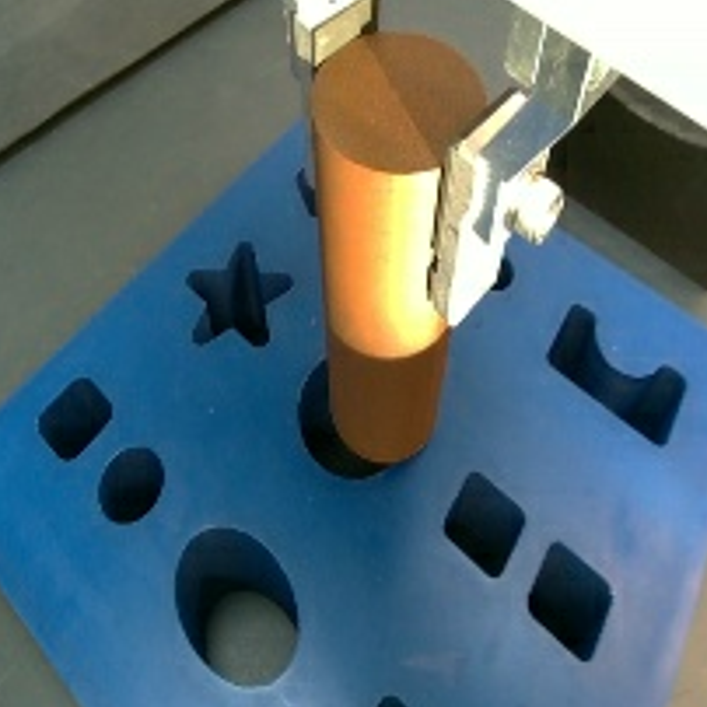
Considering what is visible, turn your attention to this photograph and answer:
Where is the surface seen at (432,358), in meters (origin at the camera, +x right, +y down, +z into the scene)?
(0.023, 0.001, 0.161)

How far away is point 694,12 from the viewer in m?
0.07

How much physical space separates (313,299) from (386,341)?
92 millimetres

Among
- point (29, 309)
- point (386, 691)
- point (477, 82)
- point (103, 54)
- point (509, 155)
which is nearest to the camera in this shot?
point (509, 155)

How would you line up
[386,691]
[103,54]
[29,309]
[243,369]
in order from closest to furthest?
[386,691] → [243,369] → [29,309] → [103,54]

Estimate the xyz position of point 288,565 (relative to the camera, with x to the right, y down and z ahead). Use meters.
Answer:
(-0.022, 0.053, 0.185)

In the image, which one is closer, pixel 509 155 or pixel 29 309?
pixel 509 155

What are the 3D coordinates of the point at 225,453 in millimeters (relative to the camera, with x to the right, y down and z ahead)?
(-47, 27, 203)

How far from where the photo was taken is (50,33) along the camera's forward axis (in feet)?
1.17

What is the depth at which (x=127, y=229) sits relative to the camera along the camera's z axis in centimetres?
32.3

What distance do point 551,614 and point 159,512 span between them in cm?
15.1

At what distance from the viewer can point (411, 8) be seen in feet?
1.44

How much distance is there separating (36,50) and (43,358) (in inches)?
6.79

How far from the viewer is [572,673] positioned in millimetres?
170

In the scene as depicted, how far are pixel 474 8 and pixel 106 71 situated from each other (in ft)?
0.94

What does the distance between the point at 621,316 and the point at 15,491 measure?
0.24m

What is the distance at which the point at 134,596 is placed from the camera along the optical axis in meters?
0.18

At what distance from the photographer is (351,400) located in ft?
0.57

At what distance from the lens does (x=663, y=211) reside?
1.001 ft

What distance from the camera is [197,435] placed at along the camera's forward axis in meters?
0.21

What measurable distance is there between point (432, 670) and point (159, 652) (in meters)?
0.09

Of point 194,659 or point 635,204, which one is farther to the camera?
point 635,204

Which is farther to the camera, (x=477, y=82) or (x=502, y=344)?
(x=502, y=344)
